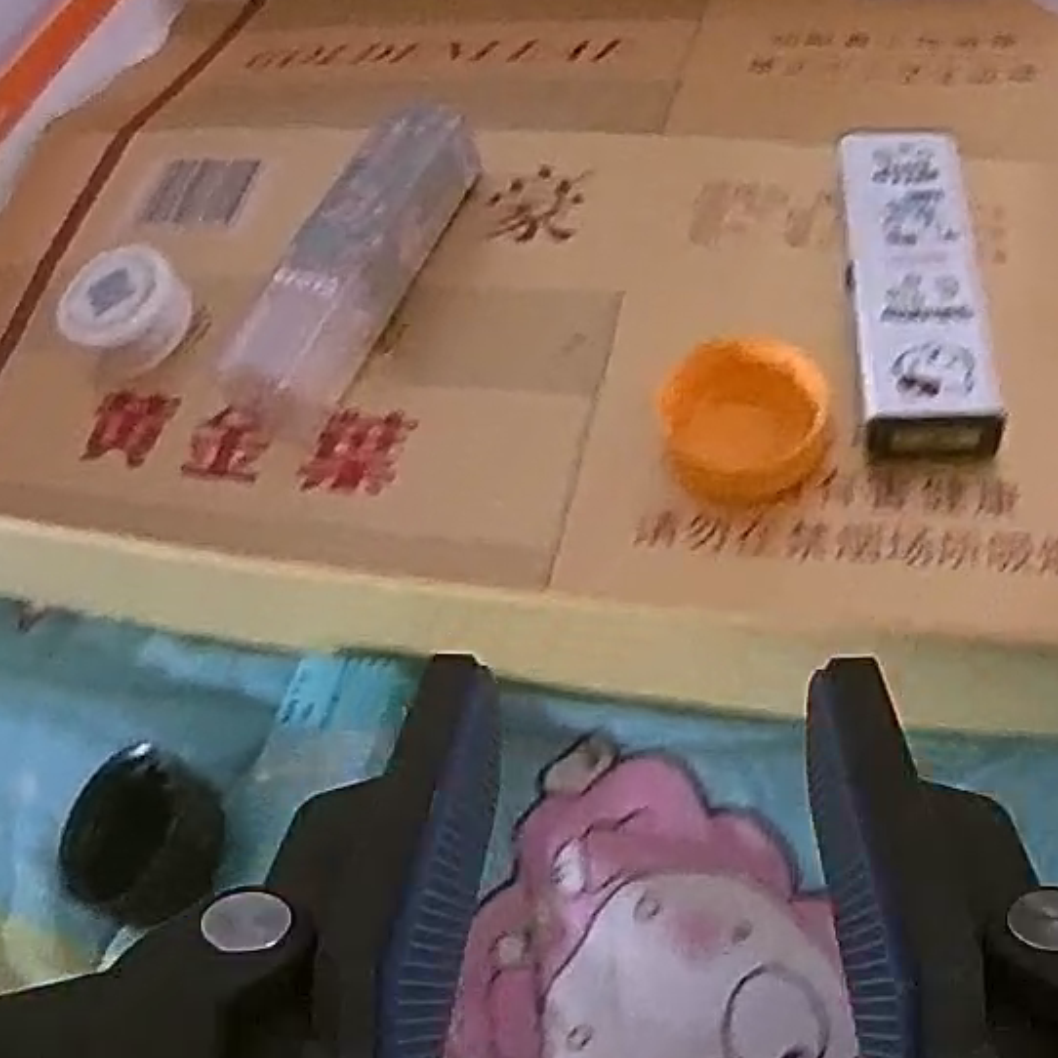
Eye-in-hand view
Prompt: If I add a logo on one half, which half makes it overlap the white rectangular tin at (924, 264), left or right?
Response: right

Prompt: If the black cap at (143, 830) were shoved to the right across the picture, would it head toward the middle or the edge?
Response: the middle

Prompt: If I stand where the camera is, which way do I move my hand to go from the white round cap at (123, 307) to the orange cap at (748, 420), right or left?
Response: right

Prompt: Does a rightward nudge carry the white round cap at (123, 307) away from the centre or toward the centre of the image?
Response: toward the centre

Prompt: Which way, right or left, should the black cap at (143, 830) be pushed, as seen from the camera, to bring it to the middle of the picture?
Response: right

